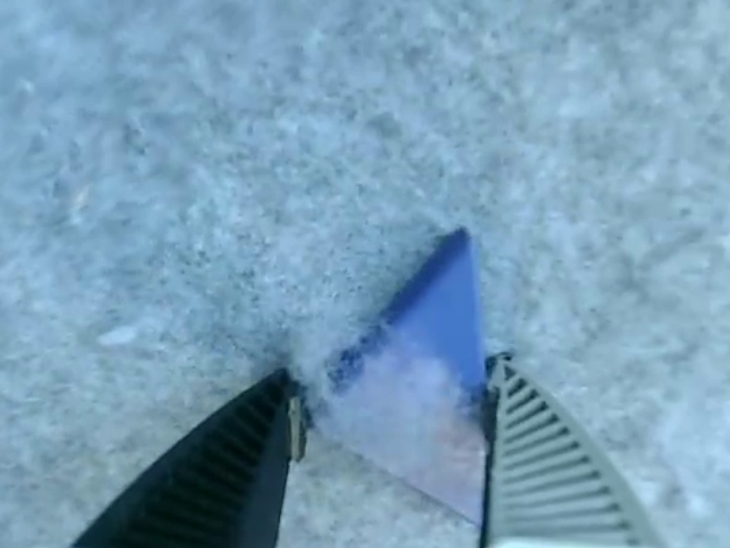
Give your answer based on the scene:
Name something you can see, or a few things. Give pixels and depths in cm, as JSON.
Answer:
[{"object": "dark blue triangle", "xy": [419, 374], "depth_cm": 11.6}]

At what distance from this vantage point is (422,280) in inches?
4.28

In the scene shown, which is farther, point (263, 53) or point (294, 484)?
point (294, 484)

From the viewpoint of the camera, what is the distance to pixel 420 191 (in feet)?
0.339

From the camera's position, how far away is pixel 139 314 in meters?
0.110

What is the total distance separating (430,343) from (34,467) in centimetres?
8.4

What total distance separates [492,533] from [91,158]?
0.273 feet

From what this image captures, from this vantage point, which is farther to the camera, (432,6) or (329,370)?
(329,370)

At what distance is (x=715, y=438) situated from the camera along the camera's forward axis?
4.87 inches

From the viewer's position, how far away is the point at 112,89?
0.096m

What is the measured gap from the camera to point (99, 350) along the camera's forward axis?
11.2 centimetres

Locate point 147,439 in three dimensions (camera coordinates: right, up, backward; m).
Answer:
(-0.043, -0.033, -0.120)

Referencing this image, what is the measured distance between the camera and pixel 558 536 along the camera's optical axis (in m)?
0.081

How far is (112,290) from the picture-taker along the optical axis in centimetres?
10.8

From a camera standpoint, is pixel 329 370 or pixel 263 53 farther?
pixel 329 370

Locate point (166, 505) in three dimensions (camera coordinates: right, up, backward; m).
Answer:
(-0.029, -0.034, -0.087)

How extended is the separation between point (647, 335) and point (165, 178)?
0.090 meters

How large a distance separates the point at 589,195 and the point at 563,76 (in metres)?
0.020
